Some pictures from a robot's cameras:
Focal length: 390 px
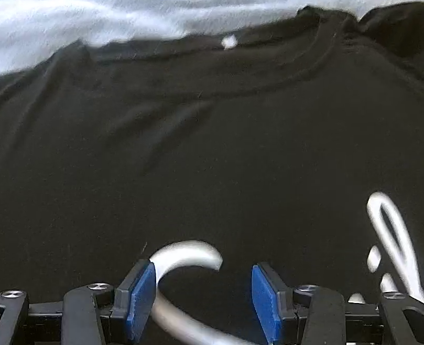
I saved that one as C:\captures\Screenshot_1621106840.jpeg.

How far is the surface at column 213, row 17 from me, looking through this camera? Around 30.1 centimeters
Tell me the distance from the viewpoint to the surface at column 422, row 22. Around 27.8 centimeters
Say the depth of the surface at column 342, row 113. Around 23.2 centimeters
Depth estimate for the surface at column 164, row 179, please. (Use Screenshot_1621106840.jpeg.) Around 19.5 centimeters
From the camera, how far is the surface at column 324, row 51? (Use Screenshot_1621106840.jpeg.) Around 27.3 centimeters
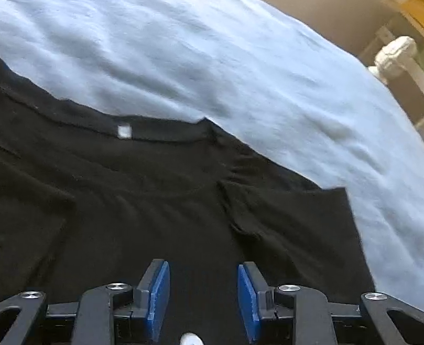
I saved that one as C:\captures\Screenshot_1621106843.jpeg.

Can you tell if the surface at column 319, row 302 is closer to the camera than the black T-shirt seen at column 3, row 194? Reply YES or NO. YES
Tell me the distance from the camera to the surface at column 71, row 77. Around 29.1 centimeters
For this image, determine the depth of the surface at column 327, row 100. Around 55.7 centimeters
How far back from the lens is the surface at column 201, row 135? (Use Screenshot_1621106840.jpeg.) Around 21.6 centimeters
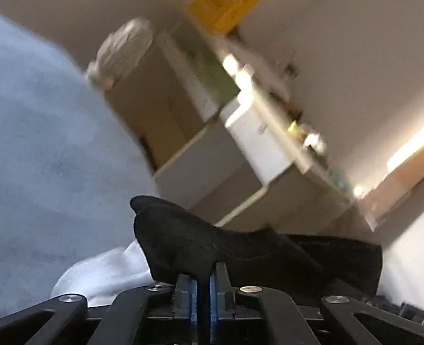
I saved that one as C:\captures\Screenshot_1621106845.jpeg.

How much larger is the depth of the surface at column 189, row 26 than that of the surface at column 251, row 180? Around 21.6 centimeters
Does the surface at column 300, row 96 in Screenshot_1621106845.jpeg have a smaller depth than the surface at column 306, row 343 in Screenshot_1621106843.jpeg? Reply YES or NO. NO
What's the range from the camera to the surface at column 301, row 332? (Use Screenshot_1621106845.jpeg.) Around 8.0 centimeters
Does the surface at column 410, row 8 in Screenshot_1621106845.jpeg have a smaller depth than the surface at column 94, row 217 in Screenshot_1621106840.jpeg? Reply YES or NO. NO
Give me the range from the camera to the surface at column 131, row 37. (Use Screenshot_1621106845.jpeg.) Around 69.7 centimeters
